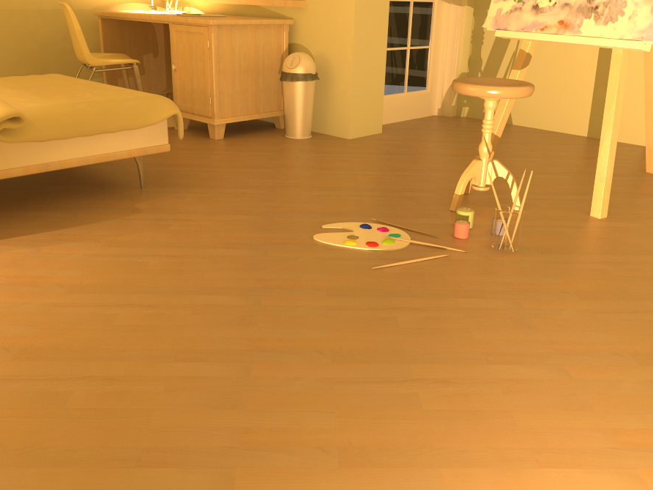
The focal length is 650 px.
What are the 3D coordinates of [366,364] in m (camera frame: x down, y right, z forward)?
(0.30, 0.10, 1.65)

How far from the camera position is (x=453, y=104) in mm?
5143

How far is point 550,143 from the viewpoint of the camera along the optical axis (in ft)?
14.2

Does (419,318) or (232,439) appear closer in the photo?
(232,439)

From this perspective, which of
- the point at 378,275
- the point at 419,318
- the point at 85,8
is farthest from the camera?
the point at 85,8

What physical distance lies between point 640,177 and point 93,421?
10.3 ft

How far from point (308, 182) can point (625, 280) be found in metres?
1.58

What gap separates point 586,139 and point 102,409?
3952 mm

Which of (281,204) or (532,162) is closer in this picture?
(281,204)

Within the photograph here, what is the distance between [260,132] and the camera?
14.3 feet

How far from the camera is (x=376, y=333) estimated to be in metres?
1.80

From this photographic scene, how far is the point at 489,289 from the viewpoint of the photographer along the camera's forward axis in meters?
2.09

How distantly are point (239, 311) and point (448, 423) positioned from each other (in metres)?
0.73

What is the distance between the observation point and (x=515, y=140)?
14.3 feet

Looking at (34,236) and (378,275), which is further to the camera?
(34,236)

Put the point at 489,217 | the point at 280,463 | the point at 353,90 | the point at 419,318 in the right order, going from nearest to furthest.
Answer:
the point at 280,463 < the point at 419,318 < the point at 489,217 < the point at 353,90

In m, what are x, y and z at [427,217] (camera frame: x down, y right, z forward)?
(-0.12, 0.43, 2.77)

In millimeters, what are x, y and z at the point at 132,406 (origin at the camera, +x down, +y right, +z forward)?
(360, -433, 1457)

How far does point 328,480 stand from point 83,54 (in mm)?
3660

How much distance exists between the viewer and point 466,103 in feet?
16.9

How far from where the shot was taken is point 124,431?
137 cm

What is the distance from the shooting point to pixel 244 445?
4.40 feet

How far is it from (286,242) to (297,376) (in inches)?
36.2
